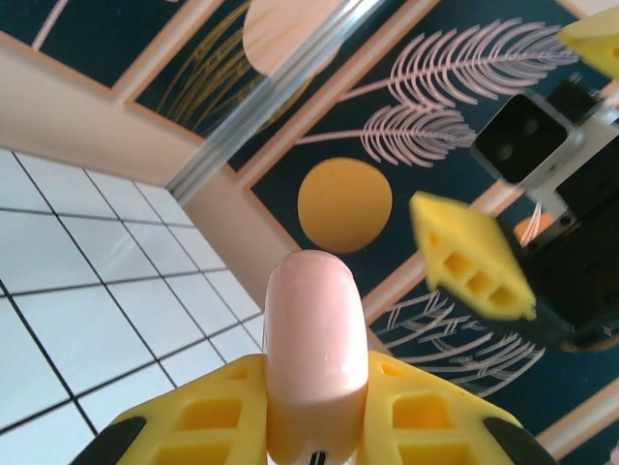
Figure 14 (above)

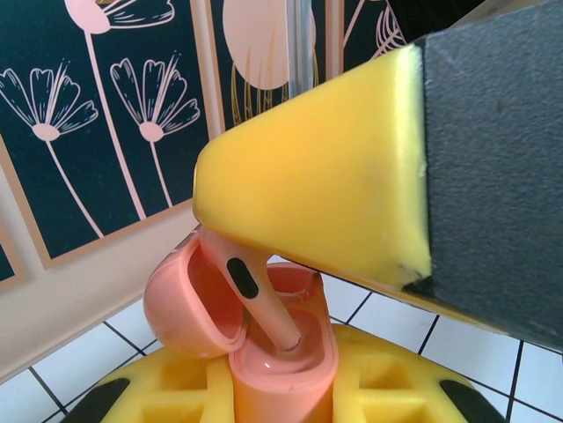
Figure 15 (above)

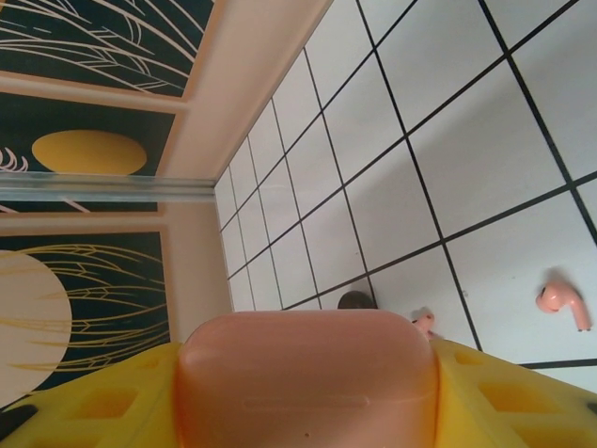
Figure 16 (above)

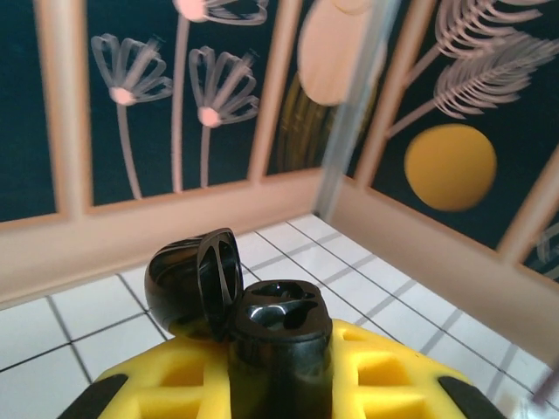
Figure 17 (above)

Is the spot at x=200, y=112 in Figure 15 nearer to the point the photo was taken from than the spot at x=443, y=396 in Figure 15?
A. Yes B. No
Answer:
B
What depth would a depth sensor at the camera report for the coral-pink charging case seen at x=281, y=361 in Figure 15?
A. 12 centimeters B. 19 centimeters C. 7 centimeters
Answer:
C
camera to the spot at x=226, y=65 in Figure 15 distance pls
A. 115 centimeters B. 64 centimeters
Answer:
B
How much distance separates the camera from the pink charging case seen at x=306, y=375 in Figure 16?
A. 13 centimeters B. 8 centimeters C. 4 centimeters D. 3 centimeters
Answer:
B
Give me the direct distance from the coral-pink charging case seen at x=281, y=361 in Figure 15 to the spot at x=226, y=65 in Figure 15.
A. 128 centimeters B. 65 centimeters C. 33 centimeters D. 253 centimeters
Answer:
B
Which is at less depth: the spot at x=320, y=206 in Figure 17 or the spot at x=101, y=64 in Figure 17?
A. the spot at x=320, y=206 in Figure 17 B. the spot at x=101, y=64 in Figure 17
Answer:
B
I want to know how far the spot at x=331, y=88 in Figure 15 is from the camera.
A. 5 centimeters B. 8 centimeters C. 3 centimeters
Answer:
A
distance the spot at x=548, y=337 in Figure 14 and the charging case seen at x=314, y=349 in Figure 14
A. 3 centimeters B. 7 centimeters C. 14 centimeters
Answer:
C
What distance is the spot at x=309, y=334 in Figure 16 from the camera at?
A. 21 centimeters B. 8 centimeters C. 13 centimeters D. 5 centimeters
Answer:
B
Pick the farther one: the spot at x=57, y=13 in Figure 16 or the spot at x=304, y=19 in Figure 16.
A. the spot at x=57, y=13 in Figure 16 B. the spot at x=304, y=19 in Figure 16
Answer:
B
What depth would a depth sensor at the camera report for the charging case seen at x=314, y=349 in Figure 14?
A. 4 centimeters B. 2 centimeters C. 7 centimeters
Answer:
C
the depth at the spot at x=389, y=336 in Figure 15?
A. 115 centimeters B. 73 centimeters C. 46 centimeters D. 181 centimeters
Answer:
C
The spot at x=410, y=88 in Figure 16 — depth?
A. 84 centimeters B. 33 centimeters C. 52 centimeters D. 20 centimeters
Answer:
B
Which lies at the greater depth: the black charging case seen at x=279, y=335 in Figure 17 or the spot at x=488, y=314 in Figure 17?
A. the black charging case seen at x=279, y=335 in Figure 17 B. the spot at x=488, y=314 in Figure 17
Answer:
B
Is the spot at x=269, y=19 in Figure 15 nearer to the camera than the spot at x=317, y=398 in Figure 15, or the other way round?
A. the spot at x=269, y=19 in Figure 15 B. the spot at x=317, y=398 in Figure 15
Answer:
B
